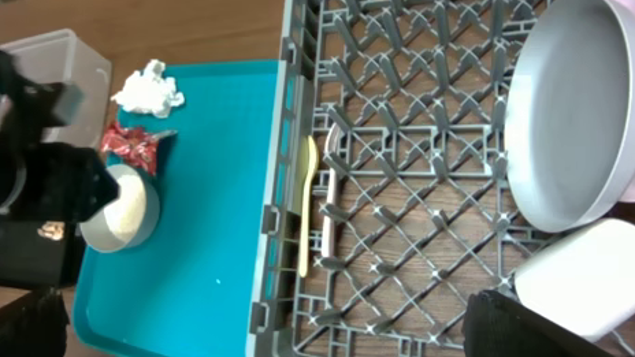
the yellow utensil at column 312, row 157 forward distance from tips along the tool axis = 38.6 cm
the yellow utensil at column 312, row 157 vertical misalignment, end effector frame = down by 14.8 cm
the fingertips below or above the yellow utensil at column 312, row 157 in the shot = below
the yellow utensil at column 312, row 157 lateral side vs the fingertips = right
